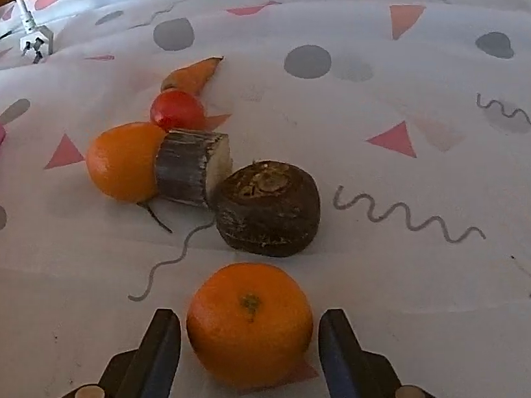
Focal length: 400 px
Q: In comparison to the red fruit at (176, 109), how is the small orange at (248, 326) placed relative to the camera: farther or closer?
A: closer
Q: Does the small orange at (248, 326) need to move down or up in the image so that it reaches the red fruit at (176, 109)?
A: up
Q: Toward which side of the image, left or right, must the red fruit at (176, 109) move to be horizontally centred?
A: right
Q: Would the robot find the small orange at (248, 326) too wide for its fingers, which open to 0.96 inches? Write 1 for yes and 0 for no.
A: 1
